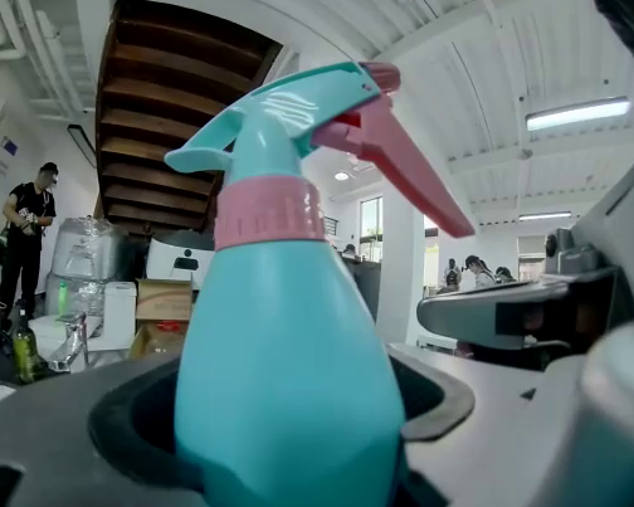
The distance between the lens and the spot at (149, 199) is 1.5 m.
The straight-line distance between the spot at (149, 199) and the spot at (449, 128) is 3.5 m.
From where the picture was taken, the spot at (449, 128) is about 1.8 m away.
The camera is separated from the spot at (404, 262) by 1.2 m.
